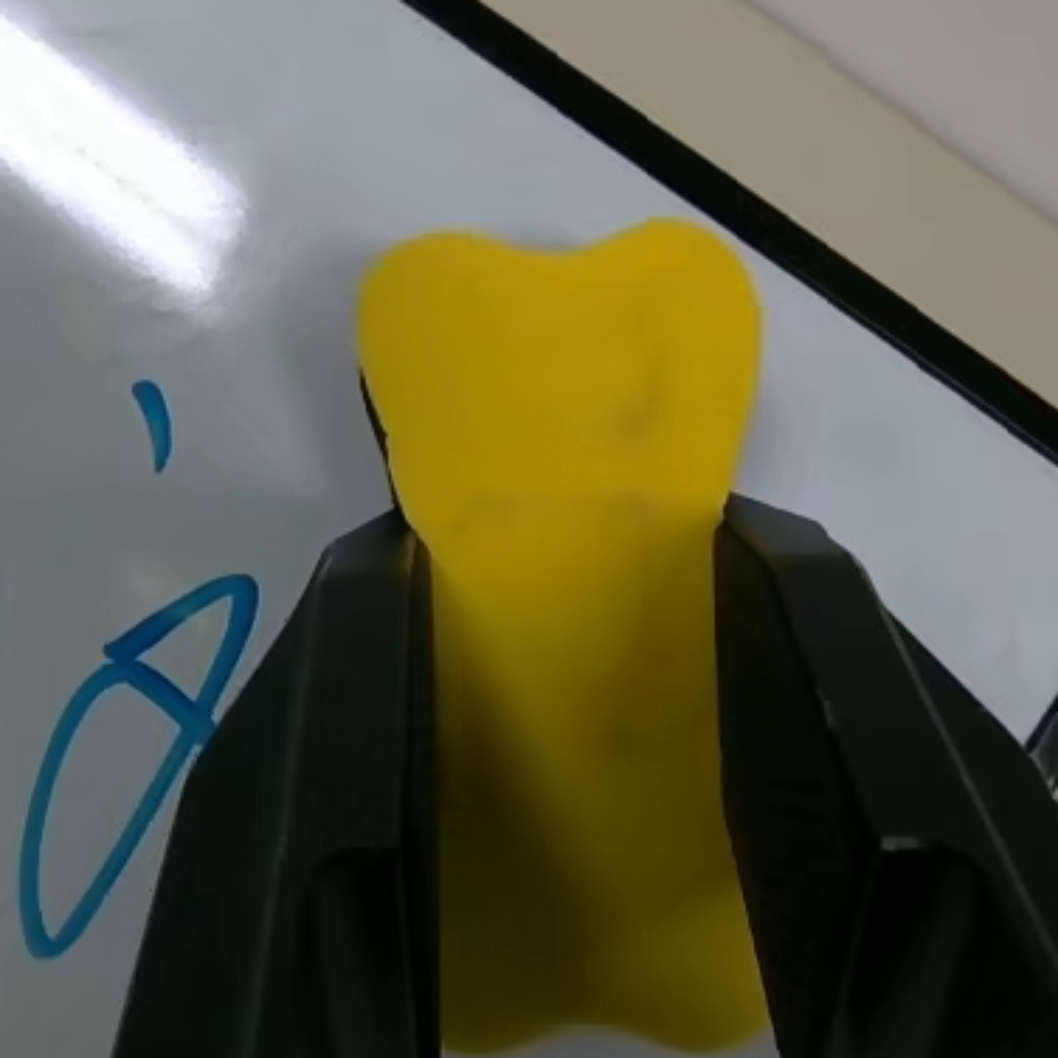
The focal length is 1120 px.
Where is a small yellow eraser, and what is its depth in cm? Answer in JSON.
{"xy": [564, 398], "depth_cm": 9.5}
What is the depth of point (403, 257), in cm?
9.7
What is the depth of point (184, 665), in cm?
11.2
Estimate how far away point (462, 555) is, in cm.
9.1
